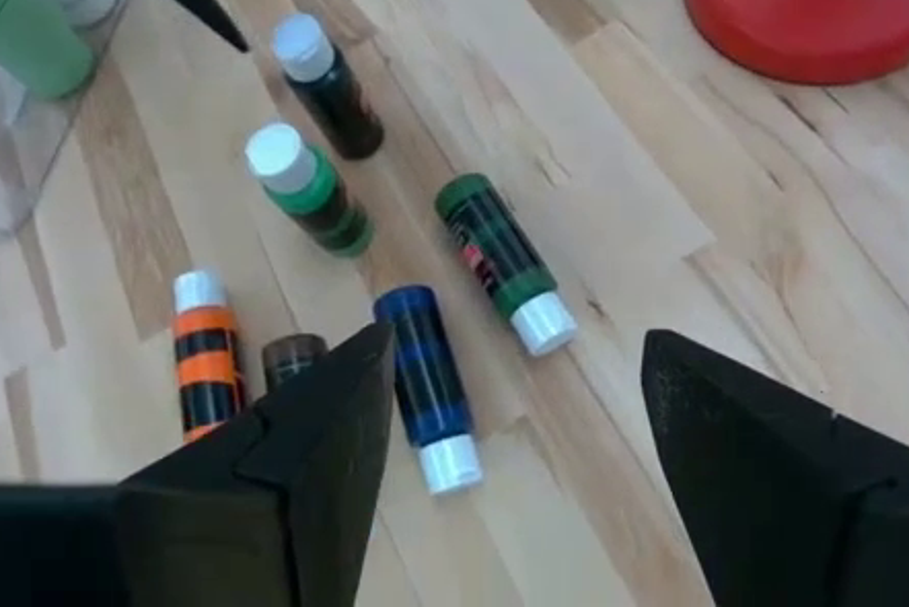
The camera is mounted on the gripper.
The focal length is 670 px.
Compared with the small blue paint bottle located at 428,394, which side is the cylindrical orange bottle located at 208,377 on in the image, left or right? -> Left.
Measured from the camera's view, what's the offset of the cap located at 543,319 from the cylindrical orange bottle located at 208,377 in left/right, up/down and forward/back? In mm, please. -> Right by 169 millimeters, up by 32 millimeters, back by 19 millimeters.
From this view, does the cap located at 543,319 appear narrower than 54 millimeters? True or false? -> True.
